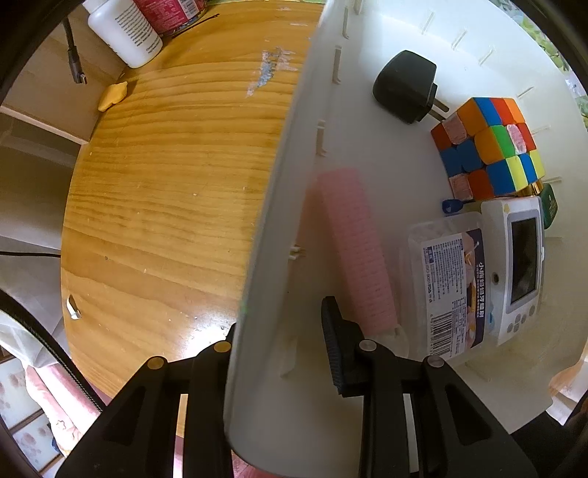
<question>How far back from the lens is the surface at 233,298, in millimeters? Return JSON.</question>
<answer>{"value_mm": 231}</answer>
<question>How far back from the lens is the surface at 192,206, in millimeters? Return JSON.</question>
<answer>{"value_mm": 229}</answer>
<question>How far back from the lens is the surface at 210,89, in millimeters? Return JSON.</question>
<answer>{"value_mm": 222}</answer>
<question>How far back from the lens is the surface at 194,110, in millimeters? Return JSON.</question>
<answer>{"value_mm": 224}</answer>
<question>How far back from the lens is the surface at 424,101, in millimeters? Return JSON.</question>
<answer>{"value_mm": 171}</answer>
<question>How far back from the lens is the surface at 451,248, in millimeters? Return JSON.</question>
<answer>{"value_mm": 163}</answer>
<question>At what distance from the camera does the surface at 459,262 appear, in millimeters? Return JSON.</question>
<answer>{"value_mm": 163}</answer>
<question>dist the surface at 194,110 to the surface at 424,101, in millimeters? Return JSON.</question>
<answer>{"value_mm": 265}</answer>
